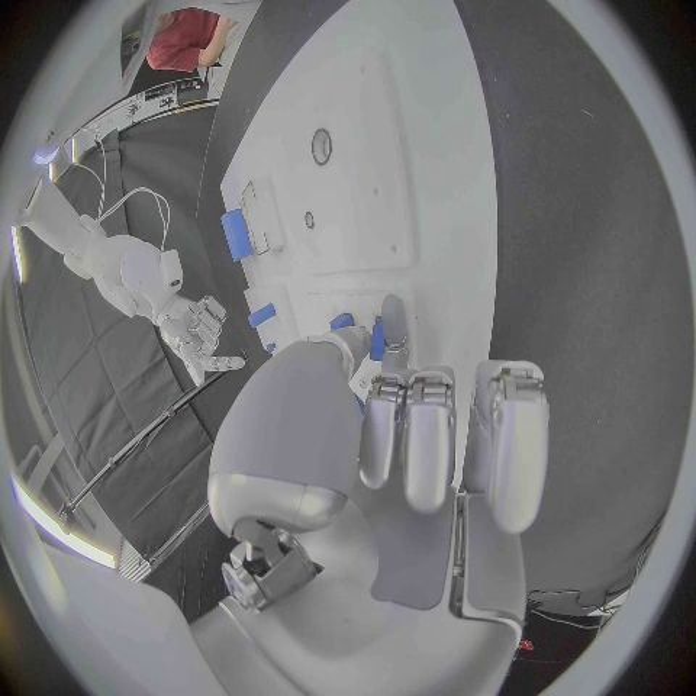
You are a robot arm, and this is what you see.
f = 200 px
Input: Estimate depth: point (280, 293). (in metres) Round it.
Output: 0.25 metres
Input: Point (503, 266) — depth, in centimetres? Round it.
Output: 8 centimetres
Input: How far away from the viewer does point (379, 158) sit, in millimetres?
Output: 94 millimetres
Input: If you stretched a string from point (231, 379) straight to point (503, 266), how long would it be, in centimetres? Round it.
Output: 116 centimetres
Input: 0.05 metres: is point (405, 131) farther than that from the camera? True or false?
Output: true
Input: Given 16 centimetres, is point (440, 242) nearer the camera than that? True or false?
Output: true
